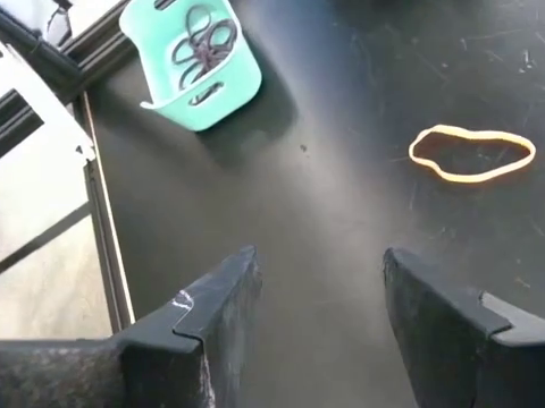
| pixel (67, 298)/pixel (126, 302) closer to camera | pixel (126, 302) |
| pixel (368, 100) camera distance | 287 millimeters |
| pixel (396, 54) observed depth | 290 millimeters |
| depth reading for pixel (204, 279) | 82 millimeters |
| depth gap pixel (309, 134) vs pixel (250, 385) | 48 millimeters |
